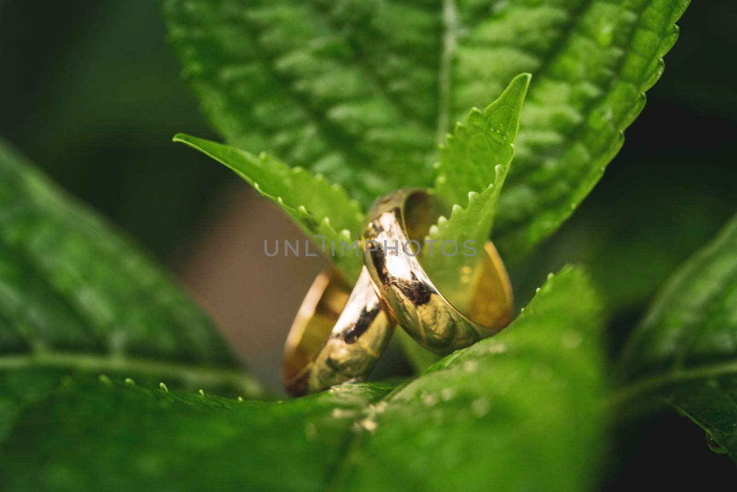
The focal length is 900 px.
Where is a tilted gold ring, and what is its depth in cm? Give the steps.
Pixel: (419, 287)
Endpoints: (369, 211), (482, 337)
Span in pixels = √((482 - 369)² + (337 - 211)²) = 169 px
Real span ≈ 1.9 cm
Distance = focal length · real span / span in pixels = 900 · 1.9 / 169 = 10.1 cm
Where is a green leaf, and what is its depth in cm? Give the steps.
Pixel: (472, 186)
Endpoints: (441, 291), (517, 76)
Span in pixels = √((517 - 441)² + (291 - 76)²) = 228 px
Real span ≈ 2.6 cm
Distance = focal length · real span / span in pixels = 900 · 2.6 / 228 = 10.3 cm
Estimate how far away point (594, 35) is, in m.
0.11
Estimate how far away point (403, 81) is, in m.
0.12
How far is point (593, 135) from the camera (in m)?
0.11
